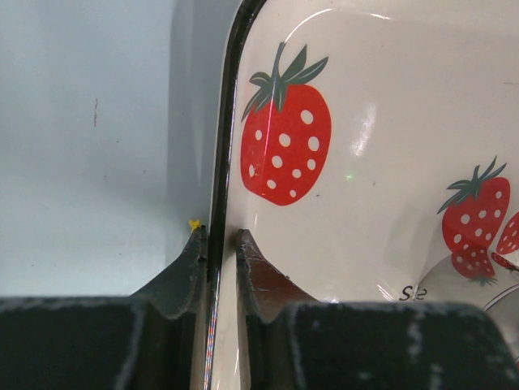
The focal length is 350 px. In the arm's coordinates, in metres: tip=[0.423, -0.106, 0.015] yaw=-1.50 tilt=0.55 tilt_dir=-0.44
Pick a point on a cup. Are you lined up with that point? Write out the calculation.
Cup: pixel (473, 278)
Where the gripper would land: (223, 237)
Error right in the image ≈ 0.136 m
Error up in the image ≈ -0.040 m
Image right, in the arm's axes = (cos(yaw), sin(yaw)) = (cos(-1.50), sin(-1.50)) = (0.071, -0.997)
Image up, in the arm's axes = (-sin(yaw), cos(yaw)) = (0.997, 0.071)
Move = error right · image right + error up · image up = 0.136 · (0.071, -0.997) + (-0.040) · (0.997, 0.071) = (-0.030, -0.138) m
Target = tip + move = (0.423, -0.106) + (-0.030, -0.138) = (0.393, -0.244) m
Length of the move = √((-0.030)² + (-0.138)²) = 0.141 m
Lined up (within 0.02 m)? 0.141 ≥ 0.02, so no
